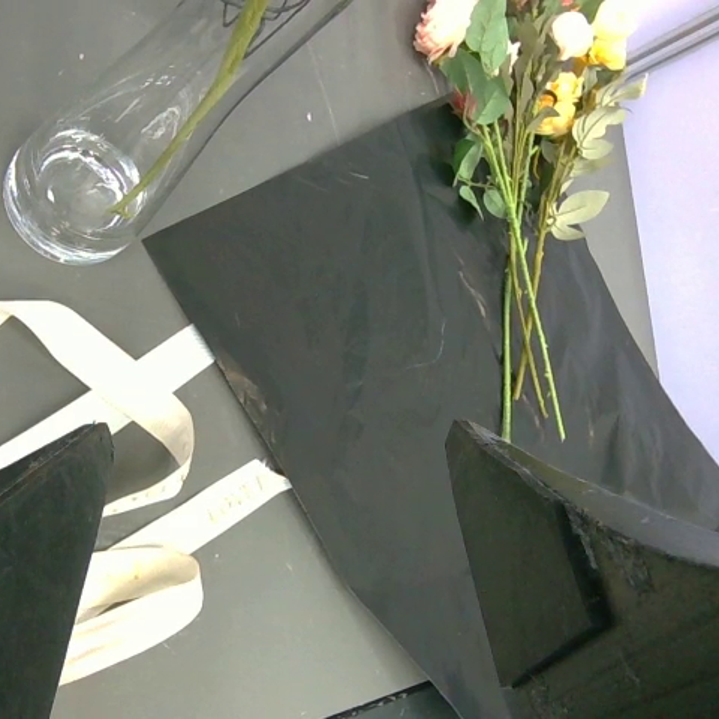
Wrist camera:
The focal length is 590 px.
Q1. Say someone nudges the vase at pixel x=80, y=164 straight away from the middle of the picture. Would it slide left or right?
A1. left

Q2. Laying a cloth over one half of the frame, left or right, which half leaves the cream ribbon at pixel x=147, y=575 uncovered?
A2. right

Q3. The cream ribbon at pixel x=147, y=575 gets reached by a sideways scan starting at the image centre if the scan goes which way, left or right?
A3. left

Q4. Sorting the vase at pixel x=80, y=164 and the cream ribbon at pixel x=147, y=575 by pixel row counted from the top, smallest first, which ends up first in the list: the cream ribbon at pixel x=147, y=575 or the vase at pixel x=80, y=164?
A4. the vase

